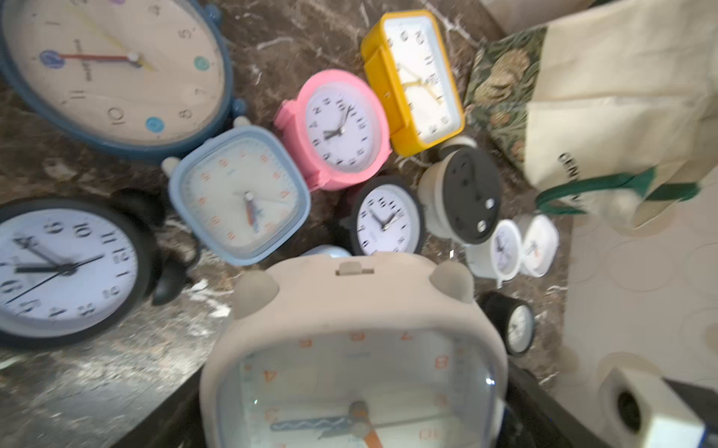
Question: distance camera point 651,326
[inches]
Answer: 19.6 in

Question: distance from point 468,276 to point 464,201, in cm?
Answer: 27.8 cm

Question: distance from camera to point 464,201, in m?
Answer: 0.318 m

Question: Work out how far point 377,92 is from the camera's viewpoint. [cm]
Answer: 30.4 cm

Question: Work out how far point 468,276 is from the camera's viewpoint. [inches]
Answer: 2.6 in

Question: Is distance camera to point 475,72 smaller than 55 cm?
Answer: yes

